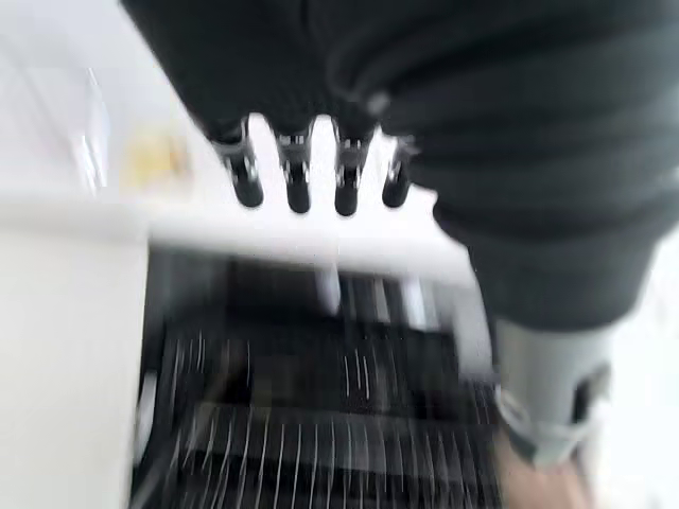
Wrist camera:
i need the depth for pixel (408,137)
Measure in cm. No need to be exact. 7
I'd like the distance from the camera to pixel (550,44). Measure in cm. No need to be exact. 4
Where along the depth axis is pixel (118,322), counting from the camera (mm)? 382
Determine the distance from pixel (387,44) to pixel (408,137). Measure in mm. 18
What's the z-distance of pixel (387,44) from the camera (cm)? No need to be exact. 5
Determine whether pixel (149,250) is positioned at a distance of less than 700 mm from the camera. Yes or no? Yes.
